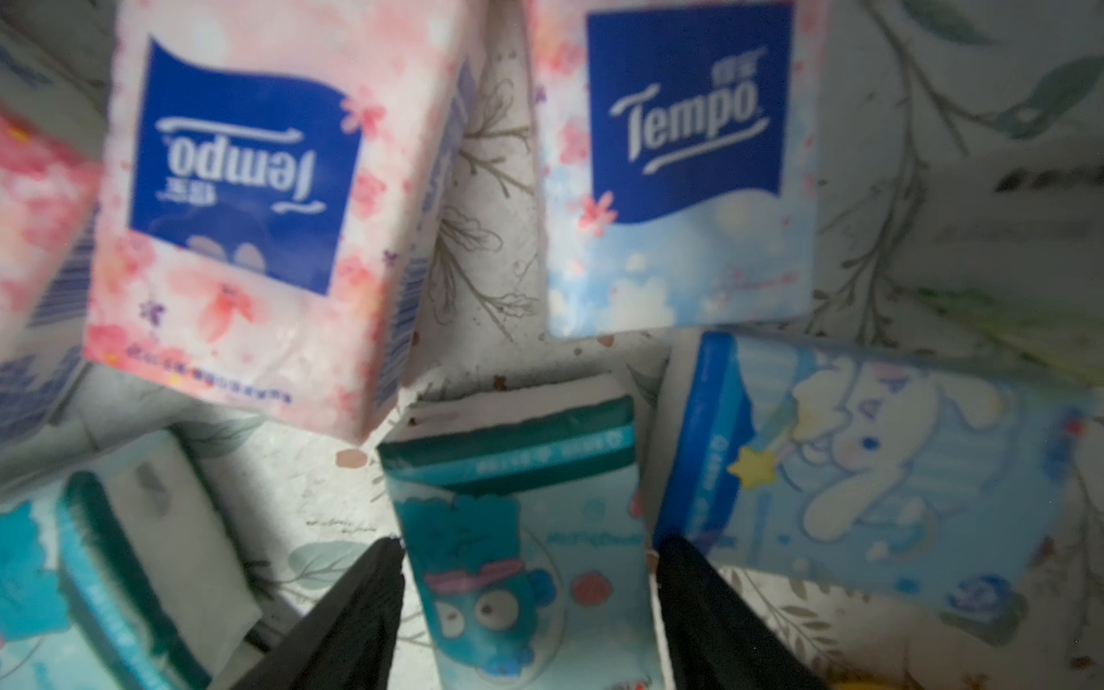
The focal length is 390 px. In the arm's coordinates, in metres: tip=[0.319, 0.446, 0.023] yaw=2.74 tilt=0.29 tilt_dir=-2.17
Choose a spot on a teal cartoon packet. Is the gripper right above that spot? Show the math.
Teal cartoon packet: pixel (520, 597)
Spot straight below the gripper: (537, 558)
Error right in the image ≈ -0.004 m
Error up in the image ≈ 0.004 m
Image right, in the arm's axes = (cos(yaw), sin(yaw)) = (cos(2.74), sin(2.74)) = (-0.920, 0.391)
Image up, in the arm's axes = (-sin(yaw), cos(yaw)) = (-0.391, -0.920)
Move = error right × image right + error up × image up = -0.004 × (-0.920, 0.391) + 0.004 × (-0.391, -0.920) = (0.002, -0.005) m
New position = tip + move = (0.319, 0.446) + (0.002, -0.005) = (0.321, 0.441) m
Distance to move = √(0.002² + (-0.005)²) = 0.005 m
Lined up (within 0.02 m)? 0.005 < 0.02, so yes
